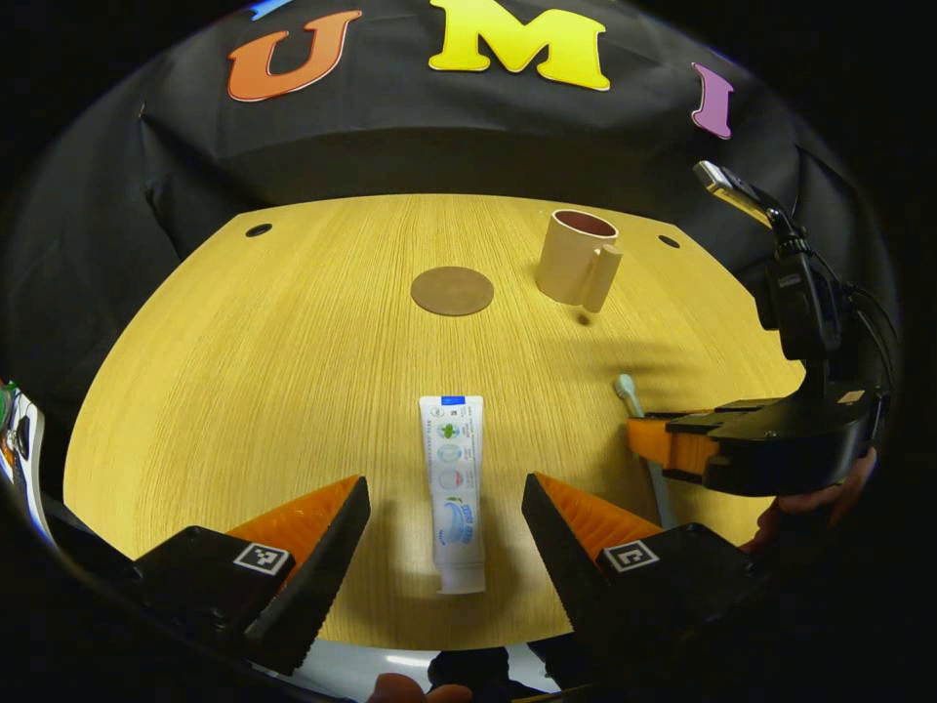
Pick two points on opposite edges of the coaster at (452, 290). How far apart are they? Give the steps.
Real size ≈ 9.1 cm
Opposite edges: (410, 291), (494, 291)
Size in pixels = 494 - 410 = 84 px
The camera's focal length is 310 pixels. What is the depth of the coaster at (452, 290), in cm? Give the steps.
Depth = focal length × real size / size in pixels = 310 × 9.1 / 84 = 33.6 cm
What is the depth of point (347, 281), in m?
0.341
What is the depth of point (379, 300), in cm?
31.9
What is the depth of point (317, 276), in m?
0.347
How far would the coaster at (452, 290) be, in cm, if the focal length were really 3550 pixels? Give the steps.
Depth = focal length × real size / size in pixels = 3550 × 9.1 / 84 = 384.6 cm
